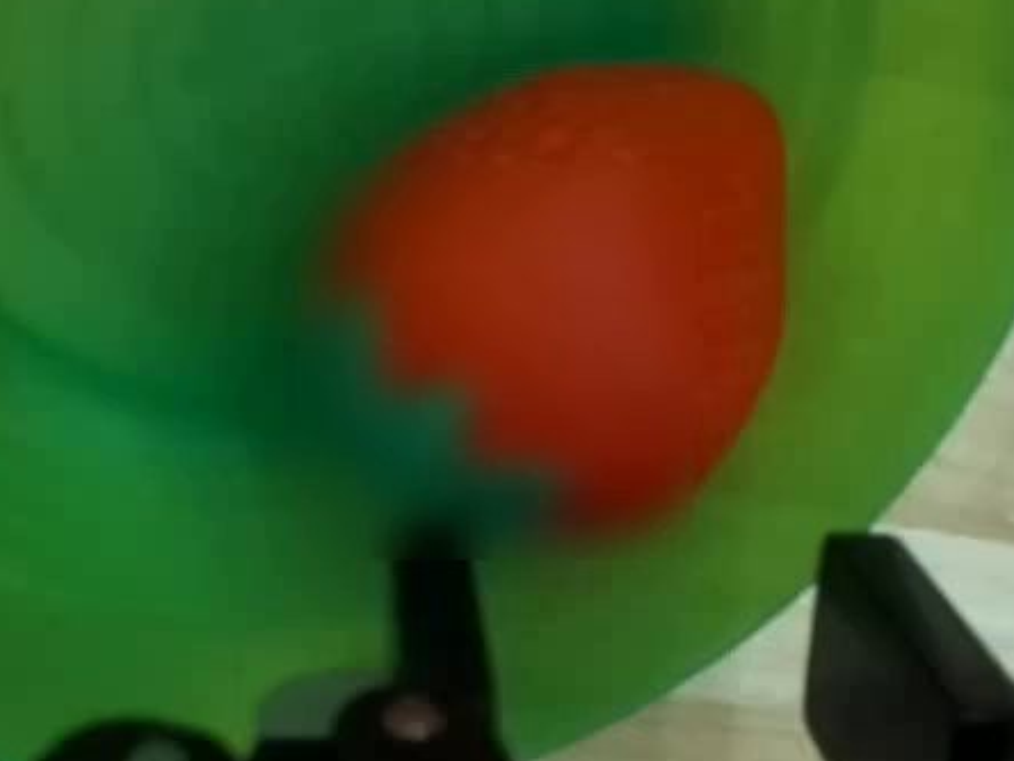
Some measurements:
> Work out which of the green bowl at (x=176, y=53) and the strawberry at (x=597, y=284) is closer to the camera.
strawberry
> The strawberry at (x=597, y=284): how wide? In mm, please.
42
